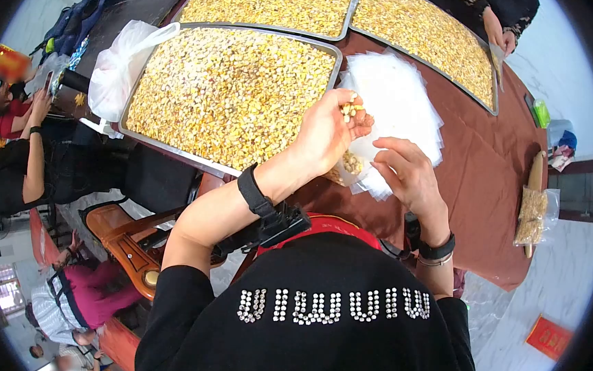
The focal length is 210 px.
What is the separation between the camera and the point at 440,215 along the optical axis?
23.9 centimetres

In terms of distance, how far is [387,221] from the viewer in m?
0.48

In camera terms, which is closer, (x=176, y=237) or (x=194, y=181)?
(x=176, y=237)

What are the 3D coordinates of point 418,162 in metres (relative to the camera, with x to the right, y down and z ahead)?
(0.150, -0.028, 0.227)

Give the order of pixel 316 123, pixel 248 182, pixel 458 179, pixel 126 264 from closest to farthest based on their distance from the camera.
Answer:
1. pixel 316 123
2. pixel 248 182
3. pixel 126 264
4. pixel 458 179

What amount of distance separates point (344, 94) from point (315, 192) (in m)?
0.29

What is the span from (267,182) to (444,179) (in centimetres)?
51.3

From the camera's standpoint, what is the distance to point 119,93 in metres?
0.42

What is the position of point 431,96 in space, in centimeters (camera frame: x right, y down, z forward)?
(39.6, -25.7, 48.0)

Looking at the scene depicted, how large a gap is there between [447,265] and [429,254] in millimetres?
51

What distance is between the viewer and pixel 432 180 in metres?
0.23

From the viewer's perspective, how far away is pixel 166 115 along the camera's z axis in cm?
41.8

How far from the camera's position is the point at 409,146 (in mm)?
239

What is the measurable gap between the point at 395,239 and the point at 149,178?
121.7 cm

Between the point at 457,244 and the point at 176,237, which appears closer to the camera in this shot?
the point at 176,237

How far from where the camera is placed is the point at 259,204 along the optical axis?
0.785 ft

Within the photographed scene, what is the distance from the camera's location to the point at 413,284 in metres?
0.18

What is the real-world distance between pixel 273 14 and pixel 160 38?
33.5 cm

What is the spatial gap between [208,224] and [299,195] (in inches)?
10.40

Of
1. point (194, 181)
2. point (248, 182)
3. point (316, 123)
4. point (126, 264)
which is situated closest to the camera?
point (316, 123)

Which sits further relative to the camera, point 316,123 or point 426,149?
point 426,149

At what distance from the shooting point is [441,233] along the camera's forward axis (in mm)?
240

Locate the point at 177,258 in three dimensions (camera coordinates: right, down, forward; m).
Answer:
(-0.142, 0.088, 0.214)
